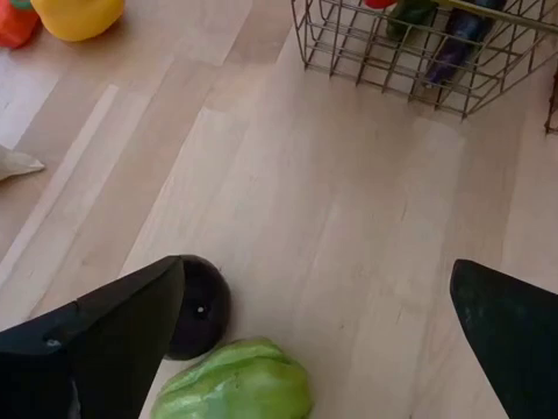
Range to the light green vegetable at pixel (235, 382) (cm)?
~21.6 centimeters.
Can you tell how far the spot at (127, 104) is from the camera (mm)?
~339 millimeters.
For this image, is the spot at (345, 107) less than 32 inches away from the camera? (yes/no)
Yes.
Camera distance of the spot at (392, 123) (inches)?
~13.2 inches.
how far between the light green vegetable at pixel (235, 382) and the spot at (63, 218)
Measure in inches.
~7.7 inches.
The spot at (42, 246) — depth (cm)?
~29.5 centimeters.
